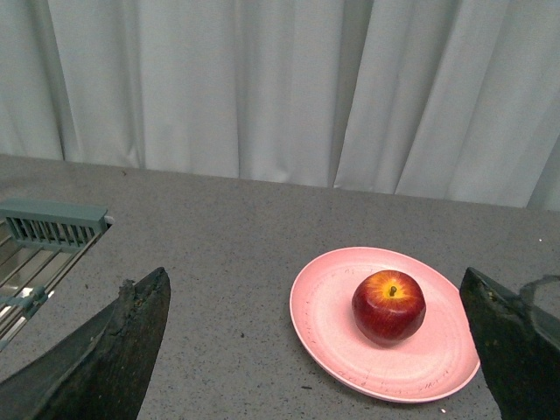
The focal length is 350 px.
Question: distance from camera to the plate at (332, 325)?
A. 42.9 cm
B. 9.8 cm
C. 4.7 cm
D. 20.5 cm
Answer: A

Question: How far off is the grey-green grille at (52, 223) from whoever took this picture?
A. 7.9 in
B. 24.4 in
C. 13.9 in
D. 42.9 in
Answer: B

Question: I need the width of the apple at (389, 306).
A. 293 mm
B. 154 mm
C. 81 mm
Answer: C

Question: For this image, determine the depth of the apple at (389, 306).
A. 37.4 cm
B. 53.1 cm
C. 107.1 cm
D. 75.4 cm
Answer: A

